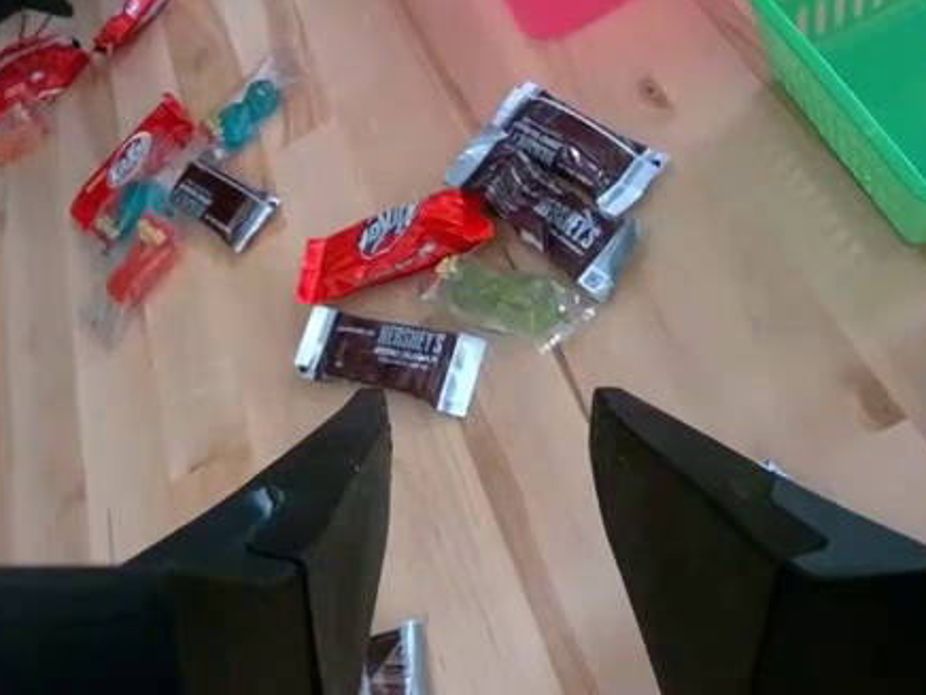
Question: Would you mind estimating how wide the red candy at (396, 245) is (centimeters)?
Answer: 2.9 cm

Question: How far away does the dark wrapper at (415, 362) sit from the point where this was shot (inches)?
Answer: 10.6 in

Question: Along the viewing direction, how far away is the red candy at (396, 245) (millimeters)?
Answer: 282 mm

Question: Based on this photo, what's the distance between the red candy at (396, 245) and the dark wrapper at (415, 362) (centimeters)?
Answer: 4.9 cm

